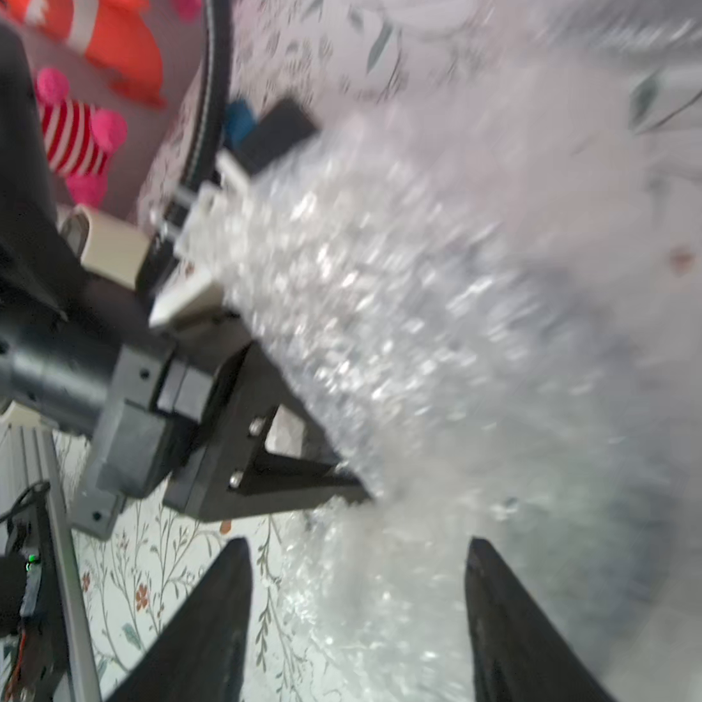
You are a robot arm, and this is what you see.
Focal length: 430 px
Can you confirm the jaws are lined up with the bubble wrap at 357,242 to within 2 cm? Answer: nope
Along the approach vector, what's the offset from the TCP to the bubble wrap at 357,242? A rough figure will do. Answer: 5 cm
